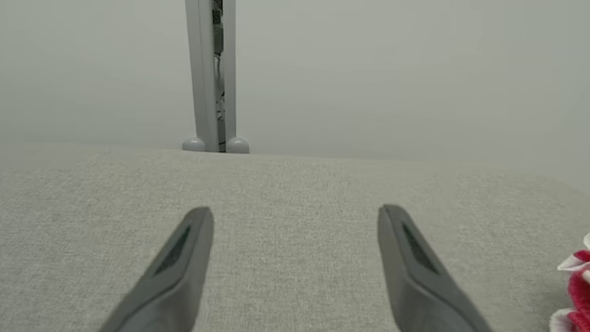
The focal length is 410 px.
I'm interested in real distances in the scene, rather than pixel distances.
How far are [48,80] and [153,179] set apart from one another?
0.414 metres

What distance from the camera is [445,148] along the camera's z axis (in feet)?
2.336

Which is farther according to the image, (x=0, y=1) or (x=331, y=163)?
(x=0, y=1)

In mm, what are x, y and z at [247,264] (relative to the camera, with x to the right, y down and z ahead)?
(-30, 62, 255)

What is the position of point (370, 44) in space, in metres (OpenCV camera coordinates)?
(0.112, -0.181, 0.623)

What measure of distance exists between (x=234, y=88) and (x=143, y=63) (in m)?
0.141

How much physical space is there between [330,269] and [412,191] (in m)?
0.139

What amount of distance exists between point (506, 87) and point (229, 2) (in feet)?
1.460

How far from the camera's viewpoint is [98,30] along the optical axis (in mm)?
594

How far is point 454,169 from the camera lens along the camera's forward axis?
415 mm

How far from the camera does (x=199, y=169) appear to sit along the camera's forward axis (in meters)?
0.368

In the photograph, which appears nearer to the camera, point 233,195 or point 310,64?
point 233,195

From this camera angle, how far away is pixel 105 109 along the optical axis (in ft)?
2.151

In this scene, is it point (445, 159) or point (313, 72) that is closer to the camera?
point (313, 72)

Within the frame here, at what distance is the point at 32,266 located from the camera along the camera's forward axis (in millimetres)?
237

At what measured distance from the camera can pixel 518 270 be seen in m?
0.277

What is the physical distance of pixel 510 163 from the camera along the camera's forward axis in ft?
2.373

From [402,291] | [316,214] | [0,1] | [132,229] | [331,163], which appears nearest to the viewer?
[402,291]

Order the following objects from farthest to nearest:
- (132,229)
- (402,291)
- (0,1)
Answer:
(0,1), (132,229), (402,291)

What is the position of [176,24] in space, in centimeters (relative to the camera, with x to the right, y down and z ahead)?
(-17.1, -20.4, 59.7)

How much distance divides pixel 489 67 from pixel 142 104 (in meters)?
0.543

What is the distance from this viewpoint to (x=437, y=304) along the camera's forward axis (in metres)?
0.075

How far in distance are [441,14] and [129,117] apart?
1.650 ft
